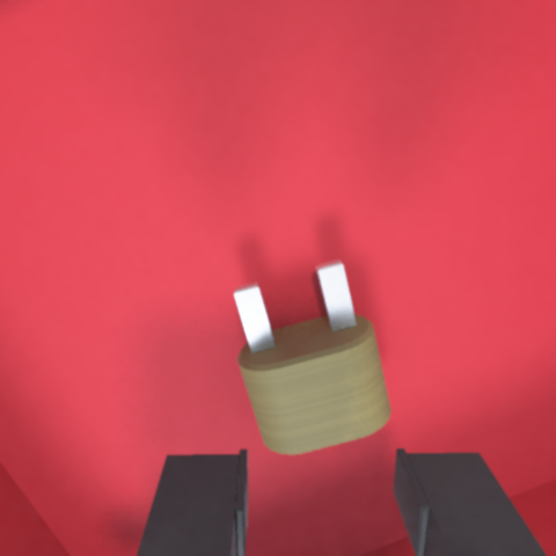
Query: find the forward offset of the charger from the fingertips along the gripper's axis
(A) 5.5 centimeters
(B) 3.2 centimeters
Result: (B)
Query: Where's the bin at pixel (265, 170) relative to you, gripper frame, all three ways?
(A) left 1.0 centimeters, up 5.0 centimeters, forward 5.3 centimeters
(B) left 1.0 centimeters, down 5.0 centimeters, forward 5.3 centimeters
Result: (A)
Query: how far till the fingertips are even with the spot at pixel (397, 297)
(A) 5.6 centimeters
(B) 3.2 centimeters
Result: (A)
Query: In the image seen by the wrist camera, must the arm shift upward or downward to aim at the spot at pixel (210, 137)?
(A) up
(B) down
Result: (A)
